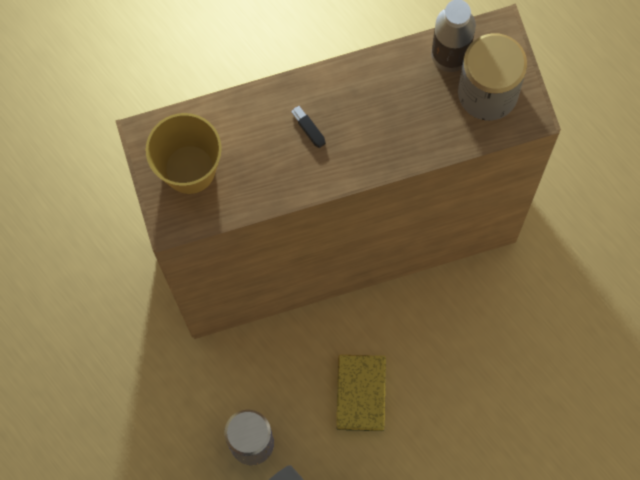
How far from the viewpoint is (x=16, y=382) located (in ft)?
8.367

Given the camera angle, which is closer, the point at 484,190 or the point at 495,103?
the point at 495,103

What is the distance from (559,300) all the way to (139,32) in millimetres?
783

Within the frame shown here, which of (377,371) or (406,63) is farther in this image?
(377,371)

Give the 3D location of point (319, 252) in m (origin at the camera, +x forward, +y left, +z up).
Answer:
(2.281, 0.001, -0.017)

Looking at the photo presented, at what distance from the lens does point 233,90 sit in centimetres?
208.7

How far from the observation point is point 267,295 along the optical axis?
95.72 inches

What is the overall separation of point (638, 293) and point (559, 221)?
0.162 metres

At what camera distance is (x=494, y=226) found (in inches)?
96.32

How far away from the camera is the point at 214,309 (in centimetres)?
241.5

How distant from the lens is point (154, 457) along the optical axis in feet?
8.266

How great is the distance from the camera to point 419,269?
2.571 metres

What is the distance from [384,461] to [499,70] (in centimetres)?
76.3

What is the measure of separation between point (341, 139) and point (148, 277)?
24.40 inches

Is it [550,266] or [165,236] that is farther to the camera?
[550,266]

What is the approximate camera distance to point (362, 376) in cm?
251.6

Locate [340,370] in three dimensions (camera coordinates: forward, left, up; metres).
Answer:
(2.519, -0.030, -0.194)
